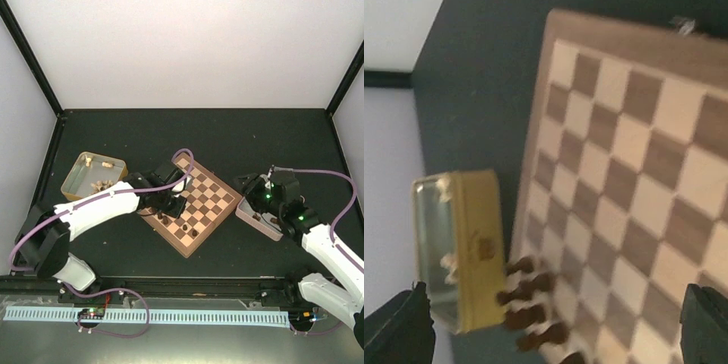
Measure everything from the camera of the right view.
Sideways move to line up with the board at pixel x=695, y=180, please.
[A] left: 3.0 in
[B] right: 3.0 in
[B] right: 3.0 in
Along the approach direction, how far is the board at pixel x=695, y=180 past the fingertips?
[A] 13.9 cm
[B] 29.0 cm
[A] 13.9 cm
